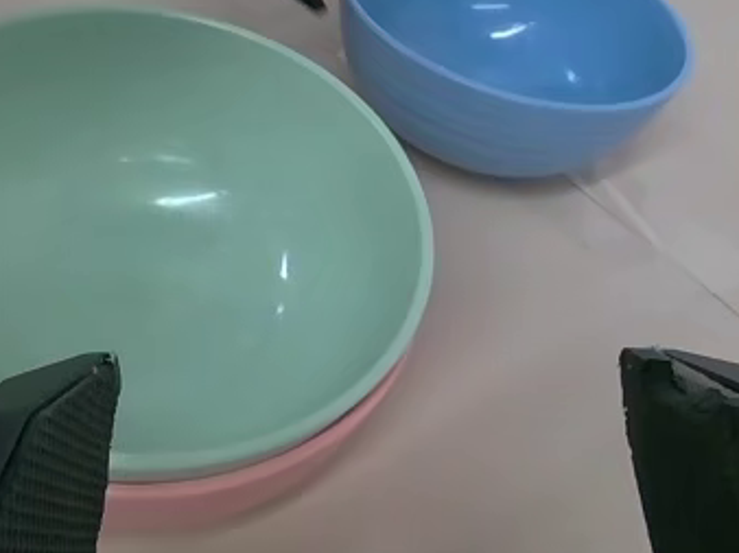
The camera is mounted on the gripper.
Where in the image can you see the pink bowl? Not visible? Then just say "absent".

(197,497)

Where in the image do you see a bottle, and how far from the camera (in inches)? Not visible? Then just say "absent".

absent

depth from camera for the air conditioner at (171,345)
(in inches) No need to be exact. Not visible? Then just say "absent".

absent

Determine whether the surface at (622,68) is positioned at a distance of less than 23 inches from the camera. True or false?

True.

